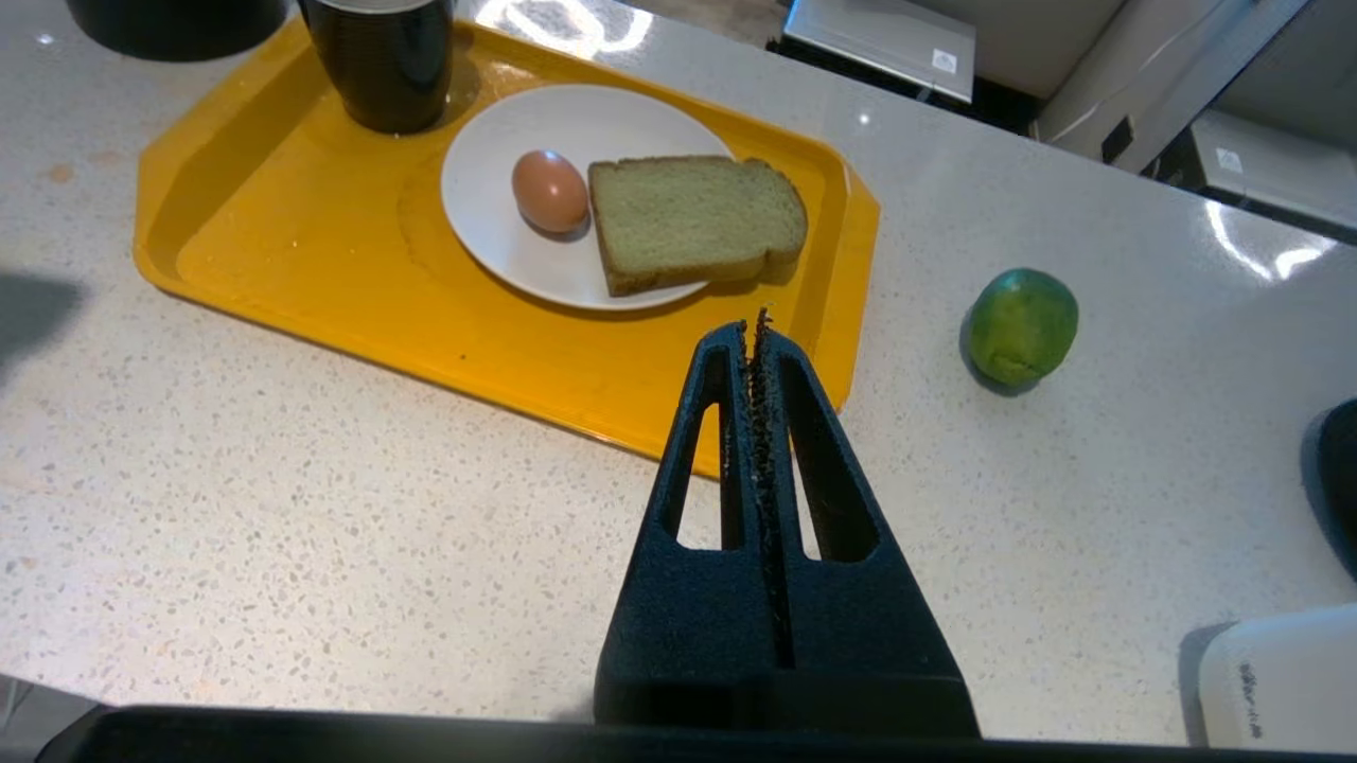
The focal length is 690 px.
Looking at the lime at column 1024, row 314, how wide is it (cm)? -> 6.1 centimetres
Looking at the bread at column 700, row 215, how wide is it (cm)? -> 13.4 centimetres
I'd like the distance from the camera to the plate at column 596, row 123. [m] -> 0.488 metres
